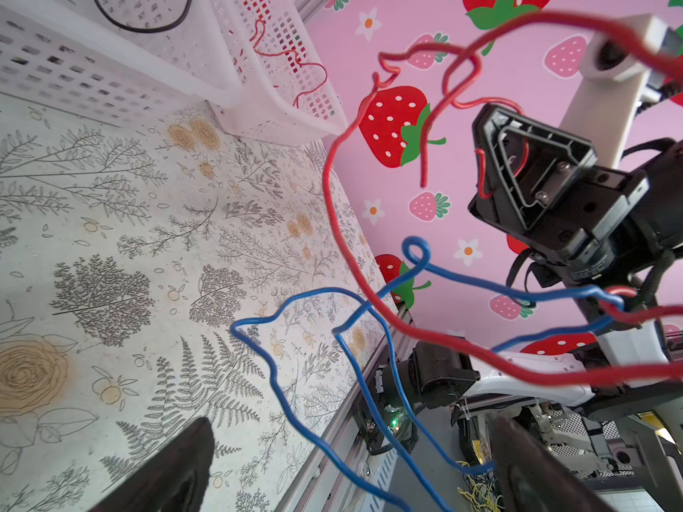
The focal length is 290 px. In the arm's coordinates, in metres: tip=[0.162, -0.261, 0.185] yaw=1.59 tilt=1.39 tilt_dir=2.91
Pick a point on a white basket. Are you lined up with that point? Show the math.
White basket: pixel (266, 118)
Going straight down, the gripper lands at: (101, 502)
Error right in the picture ≈ -0.046 m (measured parallel to the ground, though from here the point appears right of the landing spot)
Error up in the picture ≈ 0.346 m
Picture right, in the arm's axes = (cos(yaw), sin(yaw)) = (cos(1.59), sin(1.59)) = (-0.019, 1.000)
Picture up, in the arm's axes = (-sin(yaw), cos(yaw)) = (-1.000, -0.019)
Move = error right × picture right + error up × picture up = -0.046 × (-0.019, 1.000) + 0.346 × (-1.000, -0.019) = (-0.345, -0.053) m
Goal = tip + move = (0.162, -0.261) + (-0.345, -0.053) = (-0.183, -0.314) m
Length of the move = √((-0.345)² + (-0.053)²) = 0.349 m
Lined up (within 0.02 m)? 0.349 ≥ 0.02, so no
